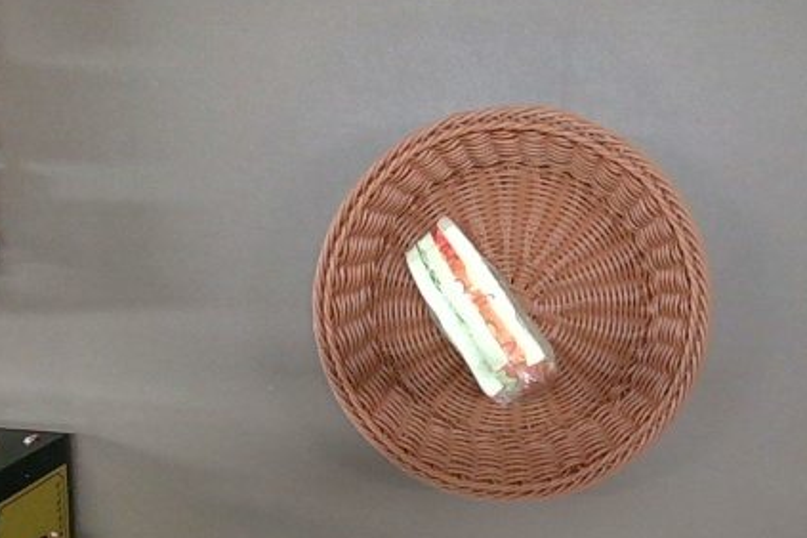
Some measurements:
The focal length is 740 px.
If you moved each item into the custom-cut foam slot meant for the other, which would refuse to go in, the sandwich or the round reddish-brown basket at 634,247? the round reddish-brown basket
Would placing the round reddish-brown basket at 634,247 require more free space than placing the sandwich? yes
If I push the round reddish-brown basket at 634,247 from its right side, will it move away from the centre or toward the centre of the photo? toward the centre
